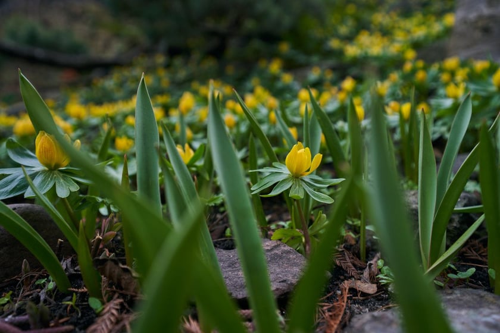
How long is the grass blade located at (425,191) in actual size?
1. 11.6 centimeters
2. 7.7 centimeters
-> 1
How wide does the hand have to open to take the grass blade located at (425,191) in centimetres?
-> 1.3 centimeters.
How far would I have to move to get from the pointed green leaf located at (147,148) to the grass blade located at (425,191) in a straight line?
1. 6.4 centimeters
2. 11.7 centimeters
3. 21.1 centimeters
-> 3
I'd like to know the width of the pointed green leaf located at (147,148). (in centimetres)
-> 1.5 centimeters.
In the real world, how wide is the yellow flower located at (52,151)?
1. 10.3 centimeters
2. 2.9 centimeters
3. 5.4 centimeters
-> 2
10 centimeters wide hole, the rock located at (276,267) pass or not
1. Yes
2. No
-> 1
